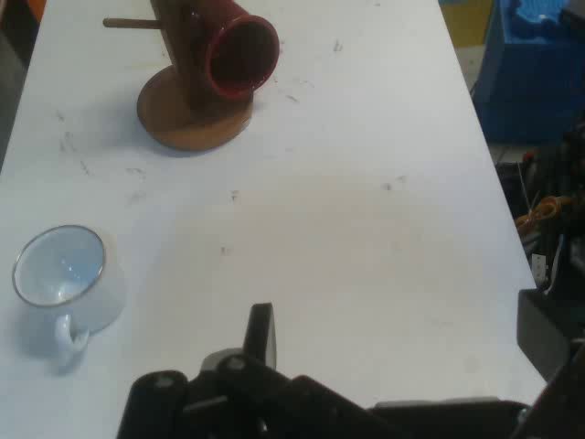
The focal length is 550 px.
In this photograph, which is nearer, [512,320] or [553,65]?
[512,320]

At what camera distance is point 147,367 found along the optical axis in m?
0.559

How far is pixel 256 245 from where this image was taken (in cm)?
62.8

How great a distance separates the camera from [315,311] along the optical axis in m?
0.582

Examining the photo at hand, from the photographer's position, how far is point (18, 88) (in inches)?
50.31

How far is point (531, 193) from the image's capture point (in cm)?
102.6

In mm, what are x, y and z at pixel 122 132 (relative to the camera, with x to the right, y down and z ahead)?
(-224, -114, 732)

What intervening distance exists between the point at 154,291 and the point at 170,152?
0.195 m

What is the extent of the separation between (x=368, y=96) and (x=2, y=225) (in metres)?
0.484

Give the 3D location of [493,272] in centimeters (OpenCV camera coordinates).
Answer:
(21.4, 5.7, 59.5)

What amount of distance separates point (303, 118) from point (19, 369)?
439 millimetres

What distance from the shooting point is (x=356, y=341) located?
56.3 centimetres

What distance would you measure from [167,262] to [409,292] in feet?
0.883

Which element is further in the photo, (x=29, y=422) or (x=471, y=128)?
(x=471, y=128)

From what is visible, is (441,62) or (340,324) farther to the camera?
(441,62)

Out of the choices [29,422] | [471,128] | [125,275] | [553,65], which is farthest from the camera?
[553,65]

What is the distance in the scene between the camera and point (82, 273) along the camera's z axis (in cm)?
59.2

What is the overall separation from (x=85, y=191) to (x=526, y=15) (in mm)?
966

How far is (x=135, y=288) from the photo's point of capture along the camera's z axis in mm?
608

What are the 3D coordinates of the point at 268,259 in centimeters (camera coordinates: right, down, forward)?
(-2.8, 4.6, 61.8)

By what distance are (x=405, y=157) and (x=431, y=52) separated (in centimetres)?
19.0

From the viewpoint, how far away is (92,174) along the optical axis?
0.697 meters

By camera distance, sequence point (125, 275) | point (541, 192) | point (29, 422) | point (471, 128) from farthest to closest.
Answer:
point (541, 192), point (471, 128), point (125, 275), point (29, 422)
